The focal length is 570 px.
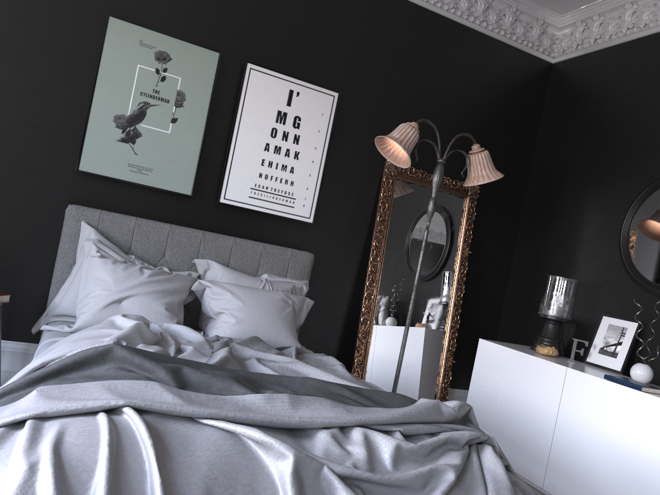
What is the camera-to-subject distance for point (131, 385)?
1.98 meters

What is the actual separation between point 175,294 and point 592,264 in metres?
3.26

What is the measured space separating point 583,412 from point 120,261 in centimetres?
310

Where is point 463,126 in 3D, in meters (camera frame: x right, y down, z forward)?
(1.19, -1.18, 5.10)

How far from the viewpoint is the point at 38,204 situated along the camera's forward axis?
379 cm

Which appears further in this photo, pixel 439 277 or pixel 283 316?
pixel 439 277

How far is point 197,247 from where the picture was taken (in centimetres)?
407

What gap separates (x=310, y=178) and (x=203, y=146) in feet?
2.82

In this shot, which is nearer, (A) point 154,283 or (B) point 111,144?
(A) point 154,283

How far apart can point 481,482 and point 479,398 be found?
2623mm

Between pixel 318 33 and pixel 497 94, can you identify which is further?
pixel 497 94

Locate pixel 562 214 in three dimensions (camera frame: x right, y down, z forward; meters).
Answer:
(2.03, -0.39, 5.00)

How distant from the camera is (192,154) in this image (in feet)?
13.5

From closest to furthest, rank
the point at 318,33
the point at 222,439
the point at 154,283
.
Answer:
the point at 222,439 < the point at 154,283 < the point at 318,33

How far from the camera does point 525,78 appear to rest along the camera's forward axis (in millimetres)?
5331

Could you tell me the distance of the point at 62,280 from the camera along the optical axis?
12.3 ft

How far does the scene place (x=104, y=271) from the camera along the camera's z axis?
343 centimetres

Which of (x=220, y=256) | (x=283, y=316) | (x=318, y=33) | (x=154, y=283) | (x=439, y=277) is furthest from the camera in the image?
(x=439, y=277)

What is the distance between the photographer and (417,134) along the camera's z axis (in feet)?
13.3

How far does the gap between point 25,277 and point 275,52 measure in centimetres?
240

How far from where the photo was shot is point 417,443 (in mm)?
2217

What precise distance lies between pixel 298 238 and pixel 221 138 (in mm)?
971

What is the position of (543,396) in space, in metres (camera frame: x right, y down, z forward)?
(1.49, 0.96, 4.00)
